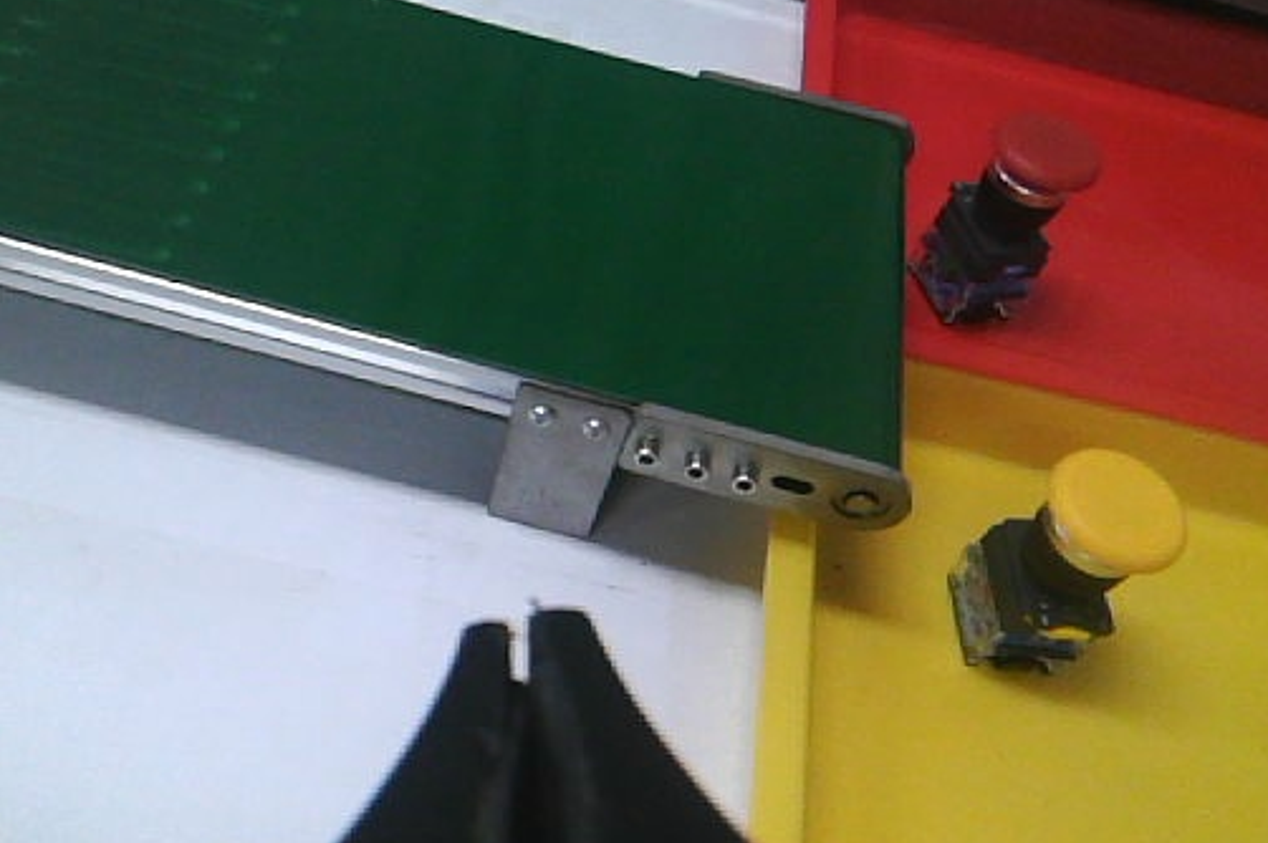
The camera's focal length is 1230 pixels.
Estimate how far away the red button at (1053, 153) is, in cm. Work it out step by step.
True size ≈ 3.5 cm
Edge pixels: (996, 153), (1100, 153)
Apparent size = 1100 - 996 = 104 px
Distance from the camera = focal length × true size / apparent size = 1230 × 3.5 / 104 = 41.4 cm
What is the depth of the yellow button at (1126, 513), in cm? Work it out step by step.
True size ≈ 3.5 cm
Edge pixels: (1052, 513), (1183, 513)
Apparent size = 1183 - 1052 = 131 px
Distance from the camera = focal length × true size / apparent size = 1230 × 3.5 / 131 = 32.9 cm
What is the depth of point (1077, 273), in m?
0.50
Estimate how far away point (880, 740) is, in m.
0.37
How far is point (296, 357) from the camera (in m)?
0.35
